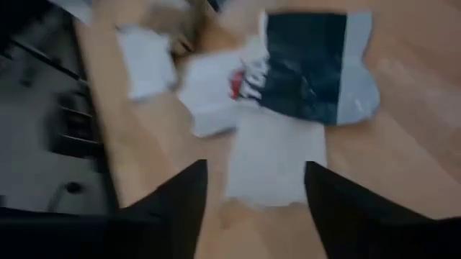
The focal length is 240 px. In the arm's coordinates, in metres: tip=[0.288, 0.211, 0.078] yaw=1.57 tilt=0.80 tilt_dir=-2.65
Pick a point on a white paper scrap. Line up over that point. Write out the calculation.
White paper scrap: at (274, 162)
Going straight down, the gripper lands at: (285, 183)
Error right in the image ≈ -0.008 m
Error up in the image ≈ 0.015 m
Image right, in the arm's axes = (cos(yaw), sin(yaw)) = (cos(1.57), sin(1.57)) = (0.001, 1.000)
Image up, in the arm's axes = (-sin(yaw), cos(yaw)) = (-1.000, 0.001)
Move = error right · image right + error up · image up = -0.008 · (0.001, 1.000) + 0.015 · (-1.000, 0.001) = (-0.015, -0.008) m
New position = tip + move = (0.288, 0.211) + (-0.015, -0.008) = (0.273, 0.203) m
Distance to move = √((-0.015)² + (-0.008)²) = 0.017 m
Lined up already (within 0.02 m)? 0.017 < 0.02, so yes
